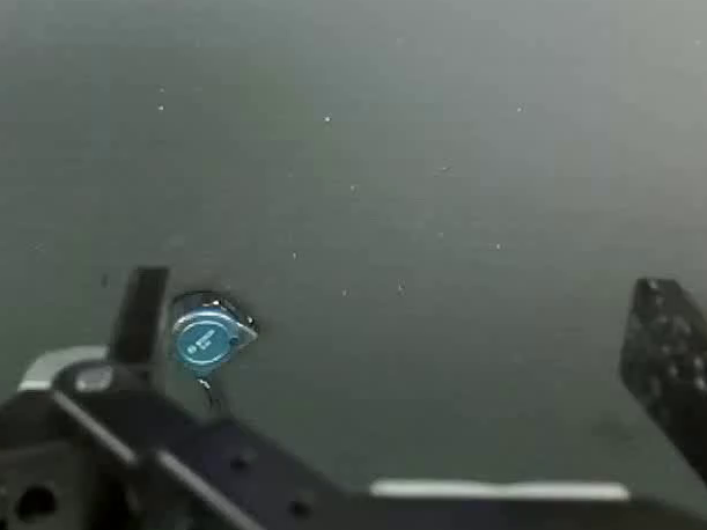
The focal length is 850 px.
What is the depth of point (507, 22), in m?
0.60
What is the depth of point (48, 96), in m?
0.59
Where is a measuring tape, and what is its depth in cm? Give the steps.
Position in the image: (206, 336)
Opposite edges: (186, 369), (227, 297)
Size in the image = sqrt((227 - 186)^2 + (369 - 297)^2) = 83 px
True size: about 6.6 cm
Distance from the camera = focal length * true size / size in the image = 850 * 6.6 / 83 = 67.6 cm
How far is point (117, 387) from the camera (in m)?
0.11
